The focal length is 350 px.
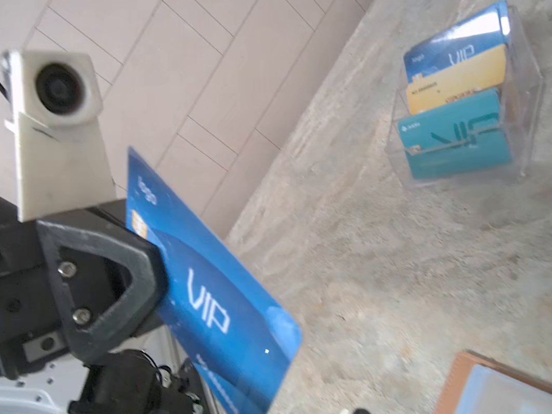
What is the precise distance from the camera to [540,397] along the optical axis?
204mm

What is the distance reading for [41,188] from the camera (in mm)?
169

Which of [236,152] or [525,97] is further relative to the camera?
[236,152]

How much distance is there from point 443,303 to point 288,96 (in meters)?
0.537

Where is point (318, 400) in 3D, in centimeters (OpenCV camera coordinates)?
(3.9, 17.3, 32.6)

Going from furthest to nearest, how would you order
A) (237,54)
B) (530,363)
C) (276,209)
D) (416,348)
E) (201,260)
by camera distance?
(237,54) > (276,209) > (416,348) > (530,363) > (201,260)

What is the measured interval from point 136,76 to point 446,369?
2.010 ft

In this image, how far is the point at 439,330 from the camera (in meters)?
0.279

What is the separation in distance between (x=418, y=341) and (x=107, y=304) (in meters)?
0.240

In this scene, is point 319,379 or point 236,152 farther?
point 236,152

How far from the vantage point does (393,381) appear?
0.284 meters

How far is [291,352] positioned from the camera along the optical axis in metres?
0.083

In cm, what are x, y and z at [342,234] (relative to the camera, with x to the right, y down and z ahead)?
(7.6, 3.3, 42.0)

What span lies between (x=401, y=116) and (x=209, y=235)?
308 millimetres

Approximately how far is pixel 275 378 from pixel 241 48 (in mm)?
676

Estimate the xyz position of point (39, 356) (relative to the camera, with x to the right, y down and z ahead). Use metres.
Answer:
(-0.116, 0.069, 0.161)

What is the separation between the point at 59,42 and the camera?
565mm

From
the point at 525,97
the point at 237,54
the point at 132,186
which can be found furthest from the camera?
the point at 237,54

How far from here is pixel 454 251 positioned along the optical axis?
30.4 cm

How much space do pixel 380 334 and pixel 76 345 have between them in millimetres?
249

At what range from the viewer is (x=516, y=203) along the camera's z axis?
28.7 centimetres

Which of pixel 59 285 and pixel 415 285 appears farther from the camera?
pixel 415 285

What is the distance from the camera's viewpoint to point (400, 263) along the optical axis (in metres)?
0.338
